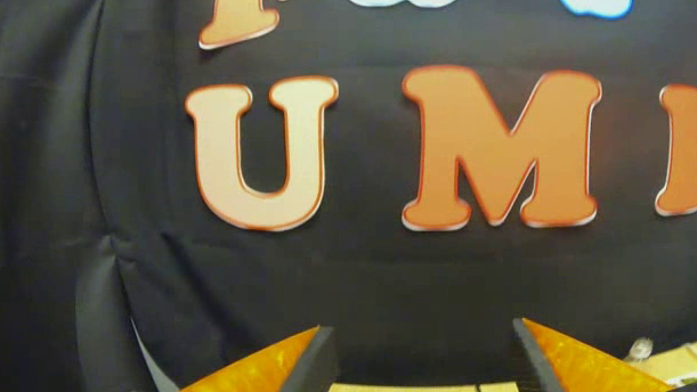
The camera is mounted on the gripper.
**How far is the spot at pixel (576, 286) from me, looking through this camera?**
53.7 centimeters

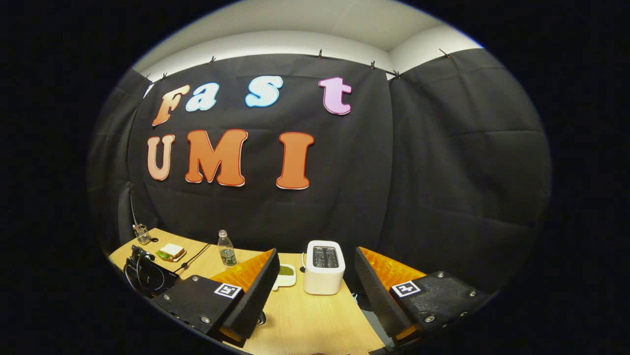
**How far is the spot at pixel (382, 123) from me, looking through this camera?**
70.9 centimeters

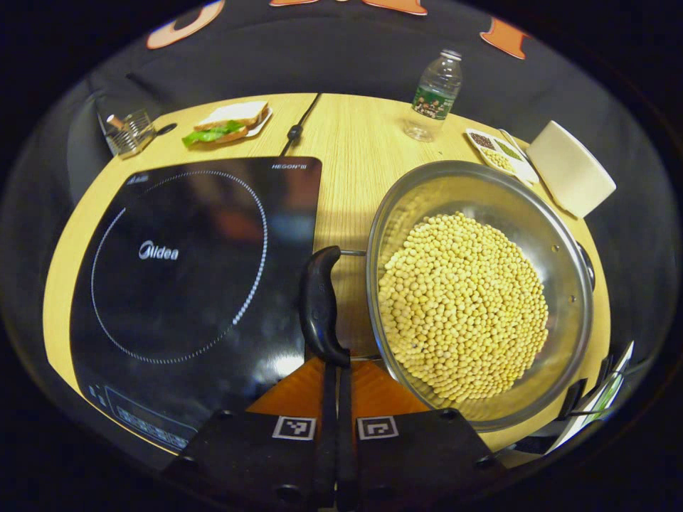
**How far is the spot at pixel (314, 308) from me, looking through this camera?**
11.1 centimeters

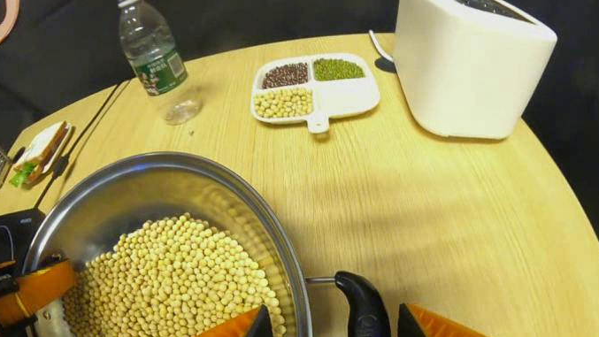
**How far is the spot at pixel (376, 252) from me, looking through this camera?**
20.6 centimeters

